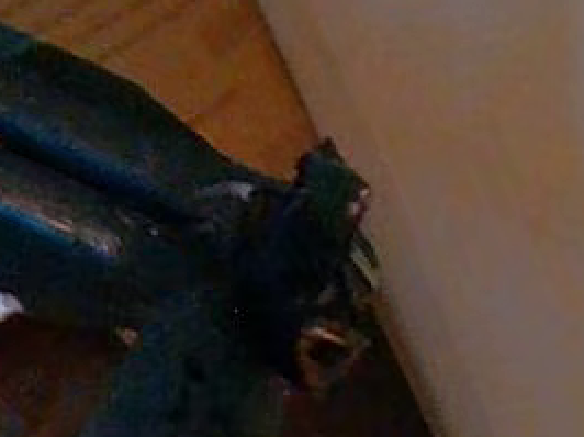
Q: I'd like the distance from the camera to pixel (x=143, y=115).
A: 12.6 centimetres
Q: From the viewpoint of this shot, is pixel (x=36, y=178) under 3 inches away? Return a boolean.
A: false
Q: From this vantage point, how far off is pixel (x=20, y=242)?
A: 12.0 centimetres
